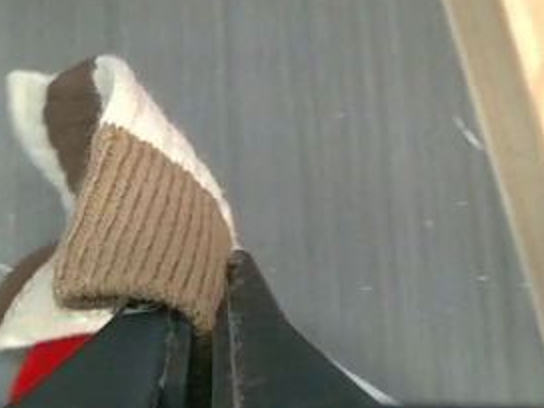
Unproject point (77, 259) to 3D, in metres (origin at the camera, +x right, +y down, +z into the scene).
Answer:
(-0.025, 0.007, 0.108)

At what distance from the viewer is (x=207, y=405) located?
9.7 centimetres

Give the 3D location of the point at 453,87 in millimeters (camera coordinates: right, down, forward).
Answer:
(105, -69, 513)

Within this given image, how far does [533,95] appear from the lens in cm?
46.7

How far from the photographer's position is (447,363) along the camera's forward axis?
1.564 feet

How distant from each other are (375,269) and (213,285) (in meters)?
0.36

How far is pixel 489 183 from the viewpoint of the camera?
1.663ft

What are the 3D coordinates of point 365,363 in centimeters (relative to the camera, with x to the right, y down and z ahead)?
(4.8, 8.3, 46.2)

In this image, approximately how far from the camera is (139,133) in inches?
4.93

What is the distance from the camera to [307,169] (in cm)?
47.3

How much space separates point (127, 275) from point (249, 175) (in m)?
0.35

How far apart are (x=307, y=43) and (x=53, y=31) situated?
0.14 m

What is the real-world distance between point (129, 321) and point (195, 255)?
1.5 centimetres

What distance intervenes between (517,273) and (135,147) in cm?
41.2

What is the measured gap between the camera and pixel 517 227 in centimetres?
50.3

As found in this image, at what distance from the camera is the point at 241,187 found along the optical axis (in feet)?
1.51

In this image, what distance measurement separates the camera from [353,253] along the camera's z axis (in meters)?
0.47
